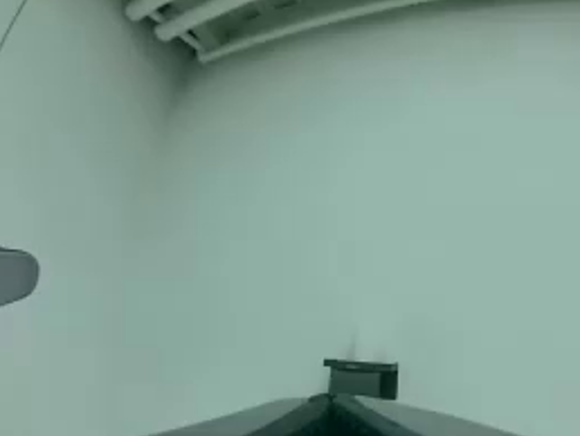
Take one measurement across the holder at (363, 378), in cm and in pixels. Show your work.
Physical size ≈ 16.9 cm
Edges: (330, 376), (397, 381)
Size in the image = √((397 - 330)² + (381 - 376)²) = 67 px
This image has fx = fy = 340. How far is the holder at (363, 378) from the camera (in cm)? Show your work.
Depth = focal length · physical size / size in the image = 340 · 16.9 / 67 = 85.8 cm
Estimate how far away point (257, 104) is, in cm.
134.0
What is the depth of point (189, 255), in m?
1.181
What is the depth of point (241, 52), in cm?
152.1
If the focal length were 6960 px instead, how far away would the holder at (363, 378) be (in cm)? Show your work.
Depth = focal length · physical size / size in the image = 6960 · 16.9 / 67 = 1755.6 cm
